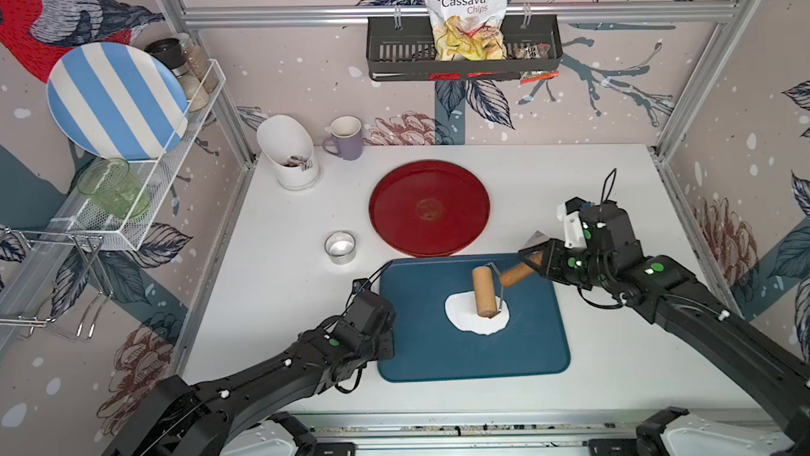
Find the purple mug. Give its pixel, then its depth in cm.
(343, 138), 116.2 cm
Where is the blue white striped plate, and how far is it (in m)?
(122, 102), 0.745 m
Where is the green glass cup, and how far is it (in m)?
(113, 182), 0.719 m
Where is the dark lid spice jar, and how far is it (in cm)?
(173, 53), 80.4 cm
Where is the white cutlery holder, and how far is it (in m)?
(287, 144), 1.110 m
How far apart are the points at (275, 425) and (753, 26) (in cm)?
119.4
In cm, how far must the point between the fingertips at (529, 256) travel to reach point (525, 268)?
3.3
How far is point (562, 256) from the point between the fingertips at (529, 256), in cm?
10.5
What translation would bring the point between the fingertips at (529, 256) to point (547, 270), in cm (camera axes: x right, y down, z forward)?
0.4, 0.5, -11.2
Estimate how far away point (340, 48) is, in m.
1.04
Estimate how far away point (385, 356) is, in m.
0.79
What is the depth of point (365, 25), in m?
0.92
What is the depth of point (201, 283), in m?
1.04
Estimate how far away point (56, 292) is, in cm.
66.9
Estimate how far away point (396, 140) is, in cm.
126.5
